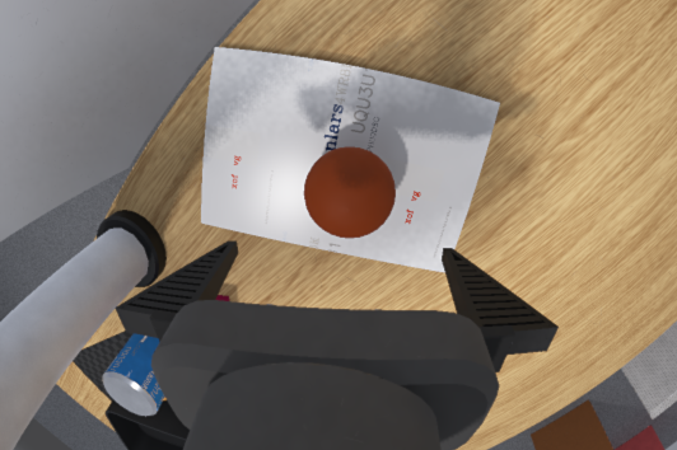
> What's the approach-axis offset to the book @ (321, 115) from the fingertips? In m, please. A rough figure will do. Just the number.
0.12
